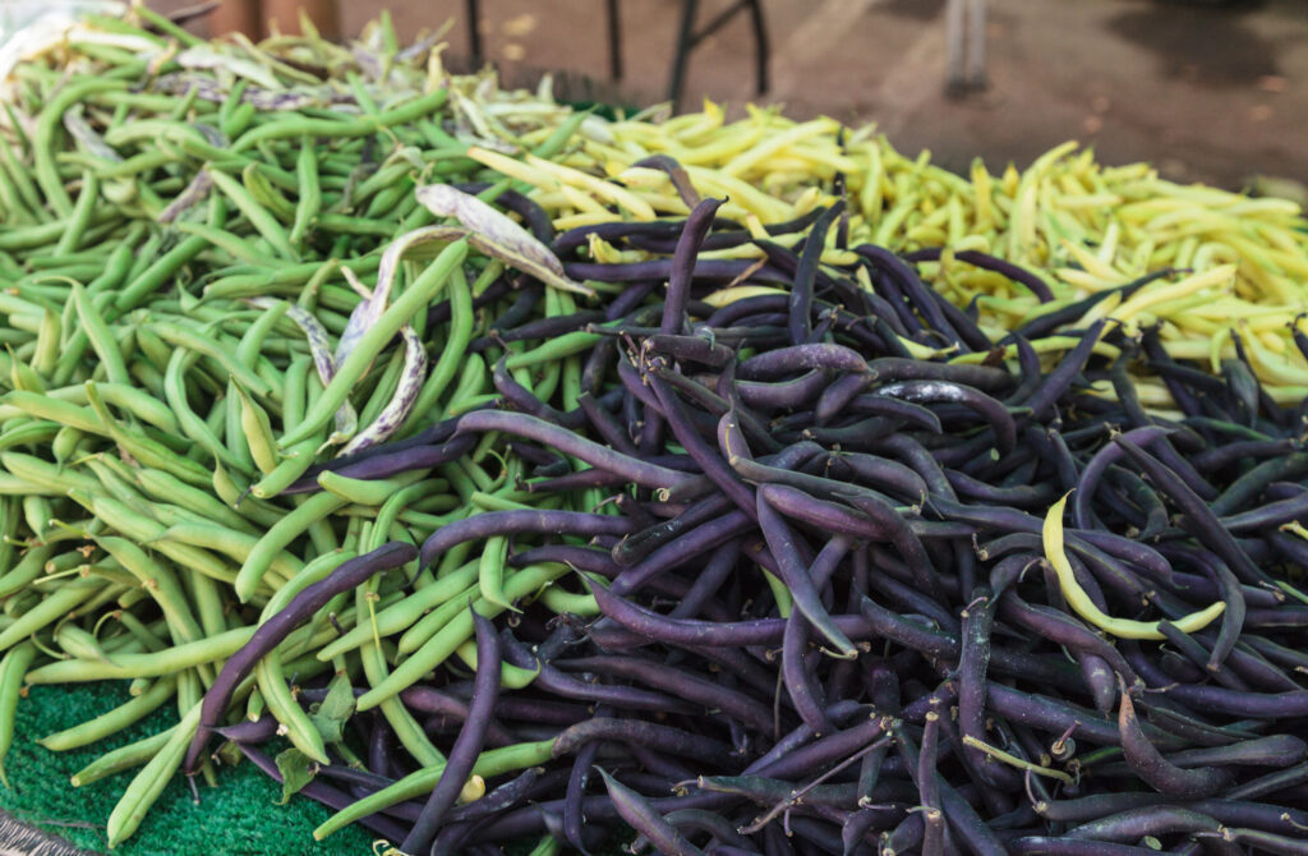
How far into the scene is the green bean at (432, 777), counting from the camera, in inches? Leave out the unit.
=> 25.2
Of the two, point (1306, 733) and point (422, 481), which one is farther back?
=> point (422, 481)
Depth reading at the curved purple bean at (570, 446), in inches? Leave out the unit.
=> 27.2
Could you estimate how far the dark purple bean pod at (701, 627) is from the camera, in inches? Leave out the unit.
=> 25.0
